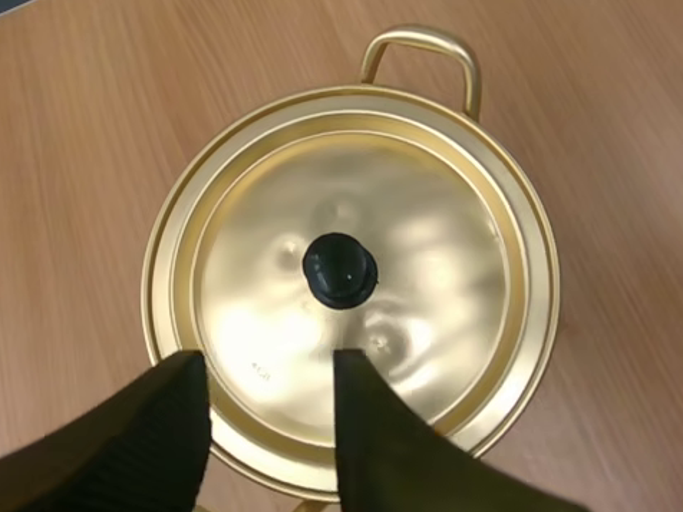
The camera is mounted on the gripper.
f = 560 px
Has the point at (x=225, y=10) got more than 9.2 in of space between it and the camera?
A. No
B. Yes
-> B
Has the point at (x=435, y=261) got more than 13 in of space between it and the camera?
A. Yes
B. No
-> B
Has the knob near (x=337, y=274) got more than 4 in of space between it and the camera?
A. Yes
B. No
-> A
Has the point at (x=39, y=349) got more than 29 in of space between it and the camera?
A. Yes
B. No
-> B
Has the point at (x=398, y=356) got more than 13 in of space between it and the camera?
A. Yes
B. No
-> B
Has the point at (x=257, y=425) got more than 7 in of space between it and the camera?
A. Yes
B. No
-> A
